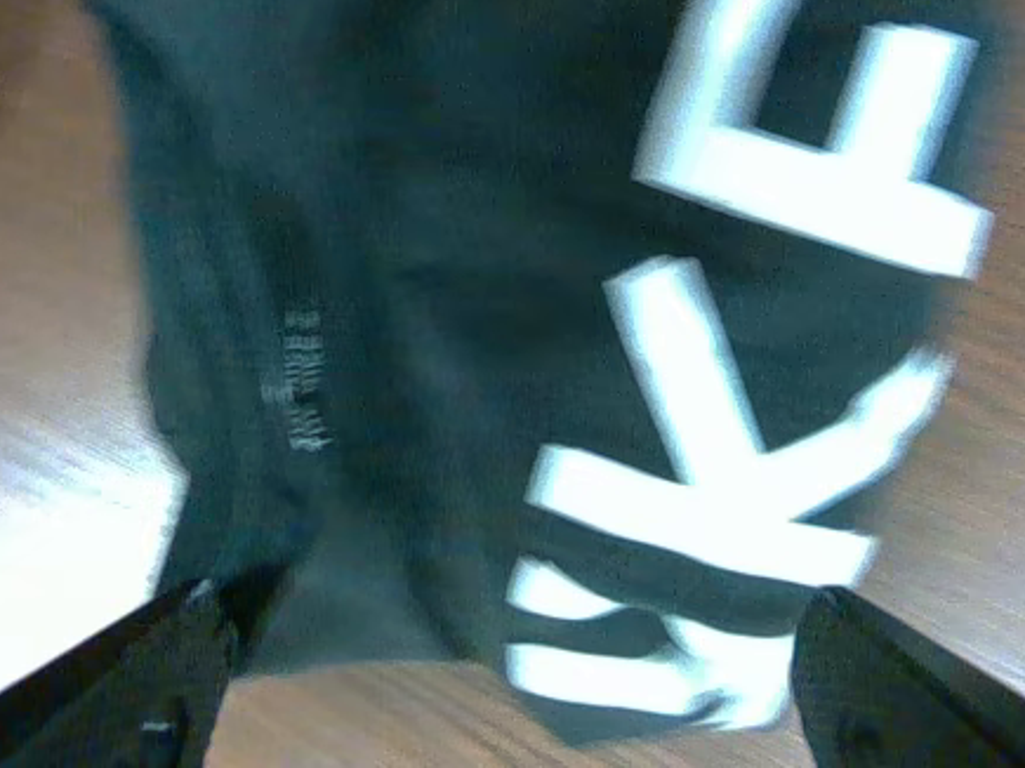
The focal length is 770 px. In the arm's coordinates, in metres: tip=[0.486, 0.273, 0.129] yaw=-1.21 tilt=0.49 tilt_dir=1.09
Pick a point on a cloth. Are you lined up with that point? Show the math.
Cloth: at (550, 371)
Where the gripper would land: (624, 484)
Error right in the picture ≈ -0.017 m
Error up in the picture ≈ 0.023 m
Picture right, in the arm's axes = (cos(yaw), sin(yaw)) = (cos(-1.21), sin(-1.21)) = (0.353, -0.936)
Picture up, in the arm's axes = (-sin(yaw), cos(yaw)) = (0.936, 0.353)
Move = error right × picture right + error up × picture up = -0.017 × (0.353, -0.936) + 0.023 × (0.936, 0.353) = (0.016, 0.024) m
Target = tip + move = (0.486, 0.273) + (0.016, 0.024) = (0.502, 0.297) m
Length of the move = √(0.016² + 0.024²) = 0.029 m
Lined up (within 0.02 m)? 0.029 ≥ 0.02, so no
